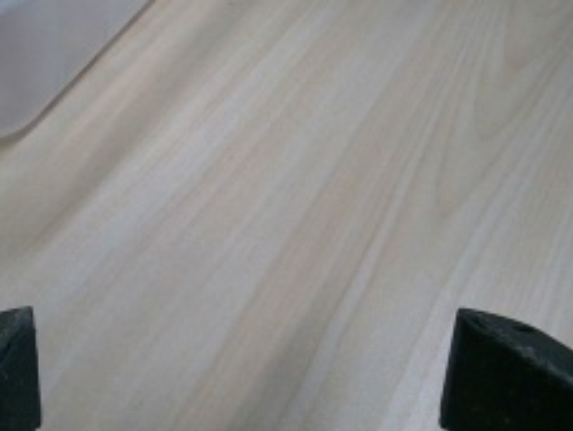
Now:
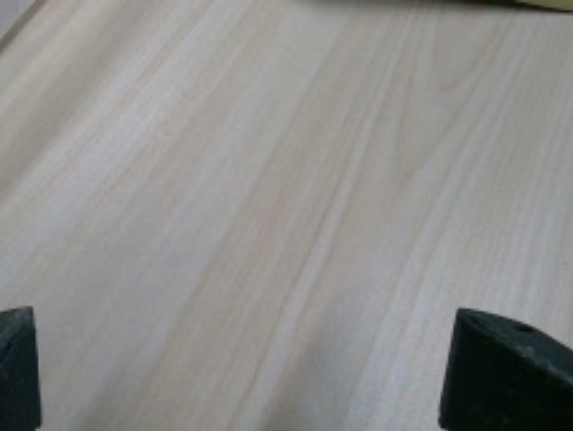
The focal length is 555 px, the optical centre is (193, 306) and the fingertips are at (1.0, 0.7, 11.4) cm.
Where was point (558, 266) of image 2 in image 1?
out of view
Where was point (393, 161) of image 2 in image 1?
[433, 202]
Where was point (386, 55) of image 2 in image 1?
[431, 104]
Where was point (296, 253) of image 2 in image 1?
[341, 277]
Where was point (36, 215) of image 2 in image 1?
[111, 223]
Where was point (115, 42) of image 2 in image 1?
[188, 72]
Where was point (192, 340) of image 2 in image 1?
[243, 348]
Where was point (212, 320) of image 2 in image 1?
[262, 331]
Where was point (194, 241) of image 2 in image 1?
[250, 259]
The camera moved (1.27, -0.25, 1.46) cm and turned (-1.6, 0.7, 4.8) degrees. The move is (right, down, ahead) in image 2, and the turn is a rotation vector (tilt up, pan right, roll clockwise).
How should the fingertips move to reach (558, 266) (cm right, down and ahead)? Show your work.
Match in image 1: out of view, so can't triangulate
Depth by eye: about 15.4 cm
Right of the camera = (x - centre x) * depth / focal length = (558 - 193) * 15.4 / 555 = 10.1 cm
Down from the camera = (y - centre y) * depth / focal length = (266 - 306) * 15.4 / 555 = -1.1 cm
From the fingertips = (right, down, depth) - fingertips = (10.1, -1.1, 15.4) - (1.0, 0.7, 11.4) = (9.1, -1.8, 4.0) cm
Would closing now pinch that exact spot? no
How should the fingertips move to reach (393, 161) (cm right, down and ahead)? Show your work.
Match in image 1: (433, 202)
Lens distortion: small
Corrected for the turn = (433, 202) rotated by (1.6, -0.7, -4.8) degrees = (416, 167)
Disparity in x = 416 - 393 = 23 px
Pixels from centre = 416 - 193 = 223 px
Depth = (focal length * move right - pixels from centre * move ahead) / disparity = (555 * 1.27 - 223 * 1.46) / 23 = (704.85 - 325.58) / 23 = 379.27 / 23 = 16.5 cm
Right of the camera = (x - centre x) * depth / focal length = (393 - 193) * 16.5 / 555 = 5.9 cm
Down from the camera = (y - centre y) * depth / focal length = (161 - 306) * 16.5 / 555 = -4.3 cm
From the fingertips = (right, down, depth) - fingertips = (5.9, -4.3, 16.5) - (1.0, 0.7, 11.4) = (4.9, -5.0, 5.1) cm
Would closing now pinch that exact spot? no
